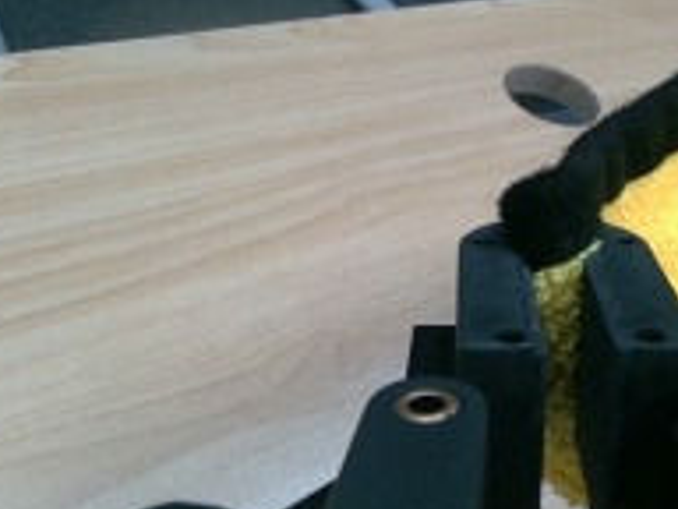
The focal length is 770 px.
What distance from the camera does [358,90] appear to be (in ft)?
1.106

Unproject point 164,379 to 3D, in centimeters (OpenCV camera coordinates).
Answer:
(-4.8, 3.5, 22.6)

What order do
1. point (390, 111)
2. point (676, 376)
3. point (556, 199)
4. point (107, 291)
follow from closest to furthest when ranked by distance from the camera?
1. point (676, 376)
2. point (556, 199)
3. point (107, 291)
4. point (390, 111)

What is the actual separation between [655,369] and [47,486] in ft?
0.558

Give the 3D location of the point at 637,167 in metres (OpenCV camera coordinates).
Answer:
(0.046, -0.014, 0.114)

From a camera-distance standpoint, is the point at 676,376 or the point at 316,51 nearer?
the point at 676,376

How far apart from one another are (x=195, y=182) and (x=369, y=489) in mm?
232

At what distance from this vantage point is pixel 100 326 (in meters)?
0.236

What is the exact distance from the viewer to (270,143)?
30.4cm

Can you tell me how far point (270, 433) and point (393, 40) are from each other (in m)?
0.220

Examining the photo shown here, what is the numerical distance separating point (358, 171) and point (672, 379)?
23.4 cm

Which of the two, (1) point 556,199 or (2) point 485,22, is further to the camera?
(2) point 485,22

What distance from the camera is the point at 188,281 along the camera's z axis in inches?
9.90

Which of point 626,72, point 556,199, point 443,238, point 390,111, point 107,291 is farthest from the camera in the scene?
point 626,72

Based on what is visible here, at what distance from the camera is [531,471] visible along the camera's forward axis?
3.09 inches

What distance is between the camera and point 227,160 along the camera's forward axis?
0.962 feet

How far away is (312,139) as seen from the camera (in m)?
0.310

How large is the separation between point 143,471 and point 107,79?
0.168 m

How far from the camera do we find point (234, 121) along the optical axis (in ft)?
1.013

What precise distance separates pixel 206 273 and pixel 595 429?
18.6cm

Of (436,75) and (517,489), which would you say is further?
(436,75)

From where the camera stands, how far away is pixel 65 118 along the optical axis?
0.296 metres

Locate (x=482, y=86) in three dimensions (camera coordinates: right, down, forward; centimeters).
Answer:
(6.8, -7.9, 35.5)
